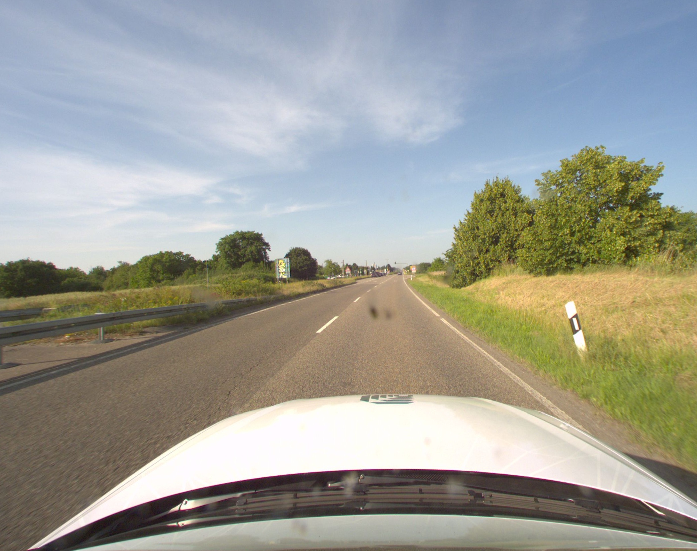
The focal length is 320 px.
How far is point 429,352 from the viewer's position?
236 inches

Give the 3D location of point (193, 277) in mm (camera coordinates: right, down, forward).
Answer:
(-36947, 362, 83199)

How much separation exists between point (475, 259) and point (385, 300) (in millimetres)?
11004

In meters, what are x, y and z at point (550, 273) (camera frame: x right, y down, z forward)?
(9.21, -0.10, 13.80)

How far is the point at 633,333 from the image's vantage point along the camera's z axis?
4.76 m

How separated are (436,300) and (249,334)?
375 inches

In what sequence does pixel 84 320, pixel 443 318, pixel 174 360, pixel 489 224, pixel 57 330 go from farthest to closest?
pixel 489 224
pixel 443 318
pixel 84 320
pixel 57 330
pixel 174 360

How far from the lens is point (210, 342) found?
7733mm

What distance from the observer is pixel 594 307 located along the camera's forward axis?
23.6 feet

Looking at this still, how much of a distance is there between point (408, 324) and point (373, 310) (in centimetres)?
371

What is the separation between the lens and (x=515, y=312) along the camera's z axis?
29.0ft

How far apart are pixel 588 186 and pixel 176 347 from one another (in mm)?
16064

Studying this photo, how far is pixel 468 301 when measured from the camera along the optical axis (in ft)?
44.0

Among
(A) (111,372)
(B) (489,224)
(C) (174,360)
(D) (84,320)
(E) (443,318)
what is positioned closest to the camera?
(A) (111,372)

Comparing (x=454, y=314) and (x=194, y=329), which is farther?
(x=454, y=314)

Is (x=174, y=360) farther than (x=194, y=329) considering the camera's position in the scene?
No

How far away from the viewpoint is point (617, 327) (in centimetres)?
545

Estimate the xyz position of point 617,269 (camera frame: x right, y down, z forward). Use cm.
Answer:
(888, -20, 975)

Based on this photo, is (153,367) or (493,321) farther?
(493,321)

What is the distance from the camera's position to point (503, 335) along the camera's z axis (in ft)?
20.9

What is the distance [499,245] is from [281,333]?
20219 millimetres

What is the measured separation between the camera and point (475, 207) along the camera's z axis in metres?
27.3

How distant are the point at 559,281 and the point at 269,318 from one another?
9920 mm
